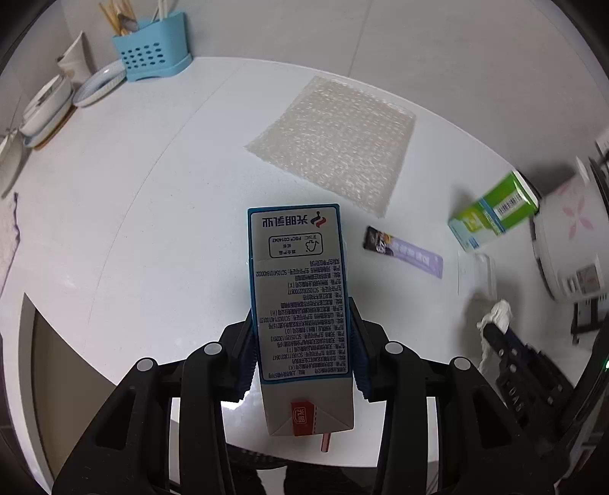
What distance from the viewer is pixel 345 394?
90 millimetres

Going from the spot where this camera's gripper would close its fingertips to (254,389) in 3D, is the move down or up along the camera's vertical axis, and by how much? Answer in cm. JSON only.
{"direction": "down", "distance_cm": 9.2}

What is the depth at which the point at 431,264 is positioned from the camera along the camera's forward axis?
23.5cm

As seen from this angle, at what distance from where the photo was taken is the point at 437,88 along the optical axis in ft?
0.92

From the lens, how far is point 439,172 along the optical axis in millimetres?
286

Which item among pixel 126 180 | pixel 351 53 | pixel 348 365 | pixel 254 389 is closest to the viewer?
pixel 348 365

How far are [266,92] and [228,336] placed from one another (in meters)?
0.35

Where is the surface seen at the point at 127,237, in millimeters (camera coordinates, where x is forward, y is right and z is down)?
(211, -197, -15)

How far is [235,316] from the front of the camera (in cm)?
20.2

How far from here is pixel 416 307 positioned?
0.22 m

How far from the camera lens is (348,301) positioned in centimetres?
9.8

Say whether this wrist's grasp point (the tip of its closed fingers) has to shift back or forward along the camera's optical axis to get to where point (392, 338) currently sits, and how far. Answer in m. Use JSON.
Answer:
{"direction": "forward", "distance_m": 0.080}

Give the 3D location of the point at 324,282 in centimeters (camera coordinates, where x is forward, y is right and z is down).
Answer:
(9.8, 1.0, 1.3)

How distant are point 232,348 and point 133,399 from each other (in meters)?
0.04

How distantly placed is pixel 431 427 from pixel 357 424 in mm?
97

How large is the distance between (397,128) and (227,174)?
0.26 meters

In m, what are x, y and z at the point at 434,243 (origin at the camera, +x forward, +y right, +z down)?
(0.248, 0.158, -0.009)

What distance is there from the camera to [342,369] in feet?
0.30

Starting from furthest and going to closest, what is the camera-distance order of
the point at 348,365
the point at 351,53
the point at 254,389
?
the point at 351,53
the point at 254,389
the point at 348,365

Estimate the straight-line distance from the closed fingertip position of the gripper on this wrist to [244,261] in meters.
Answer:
0.11

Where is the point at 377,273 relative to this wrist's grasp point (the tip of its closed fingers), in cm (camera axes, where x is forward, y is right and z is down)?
(9.9, 7.6, -1.2)

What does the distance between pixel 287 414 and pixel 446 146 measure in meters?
0.41

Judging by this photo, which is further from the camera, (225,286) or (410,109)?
(410,109)

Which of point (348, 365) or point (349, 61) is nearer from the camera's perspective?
point (348, 365)

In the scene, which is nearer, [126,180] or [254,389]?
[254,389]

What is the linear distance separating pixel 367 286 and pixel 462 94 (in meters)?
0.38

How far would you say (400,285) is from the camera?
0.23 m
